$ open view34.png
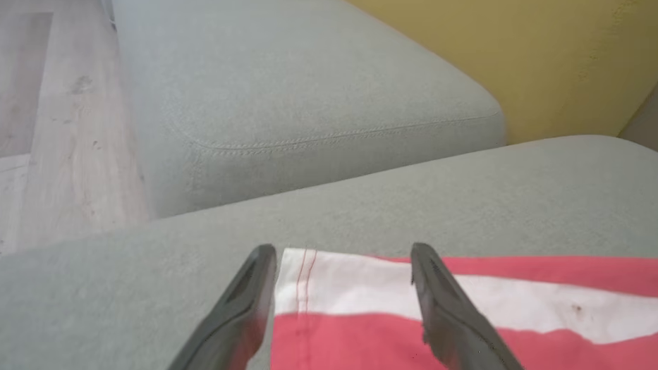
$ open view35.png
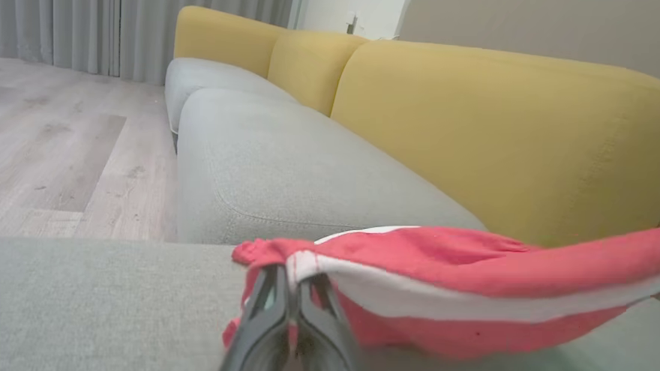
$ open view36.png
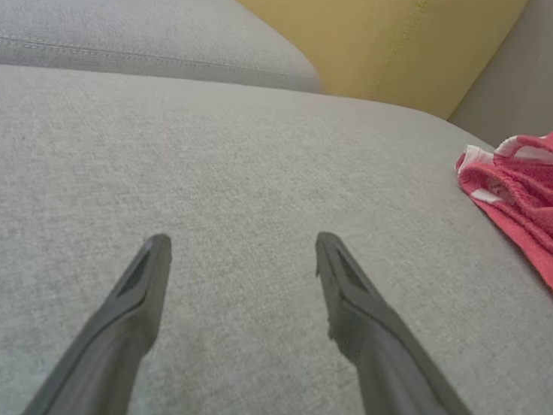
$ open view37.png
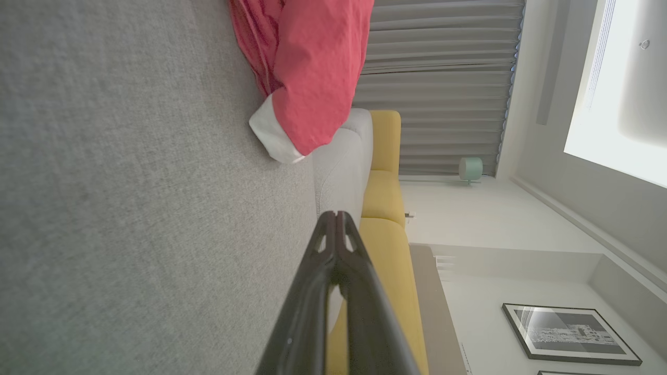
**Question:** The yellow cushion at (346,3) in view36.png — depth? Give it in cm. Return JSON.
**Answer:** {"result_cm": 66}

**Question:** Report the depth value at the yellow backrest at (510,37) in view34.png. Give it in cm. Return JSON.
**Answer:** {"result_cm": 63}

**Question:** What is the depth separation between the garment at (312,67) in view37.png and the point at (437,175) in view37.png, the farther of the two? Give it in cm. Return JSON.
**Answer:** {"result_cm": 354}

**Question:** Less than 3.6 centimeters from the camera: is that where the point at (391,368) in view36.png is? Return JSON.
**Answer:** {"result": false}

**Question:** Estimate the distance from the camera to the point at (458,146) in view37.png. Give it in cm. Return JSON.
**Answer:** {"result_cm": 351}

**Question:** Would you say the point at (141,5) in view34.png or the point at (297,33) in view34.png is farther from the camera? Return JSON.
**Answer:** {"result": "point at (141,5) in view34.png"}

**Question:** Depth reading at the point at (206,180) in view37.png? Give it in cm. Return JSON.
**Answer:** {"result_cm": 16}

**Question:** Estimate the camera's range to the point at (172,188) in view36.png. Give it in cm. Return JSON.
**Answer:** {"result_cm": 16}

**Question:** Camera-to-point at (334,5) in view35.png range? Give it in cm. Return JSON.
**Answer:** {"result_cm": 256}

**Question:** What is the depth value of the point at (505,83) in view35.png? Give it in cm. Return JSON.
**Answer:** {"result_cm": 87}

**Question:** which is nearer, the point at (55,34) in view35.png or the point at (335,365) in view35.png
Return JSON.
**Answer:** {"result": "point at (335,365) in view35.png"}

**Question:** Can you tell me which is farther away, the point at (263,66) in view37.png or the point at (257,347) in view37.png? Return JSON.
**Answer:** {"result": "point at (257,347) in view37.png"}

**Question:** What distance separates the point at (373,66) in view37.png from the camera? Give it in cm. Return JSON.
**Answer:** {"result_cm": 331}

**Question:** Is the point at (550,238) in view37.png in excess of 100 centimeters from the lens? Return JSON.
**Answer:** {"result": true}

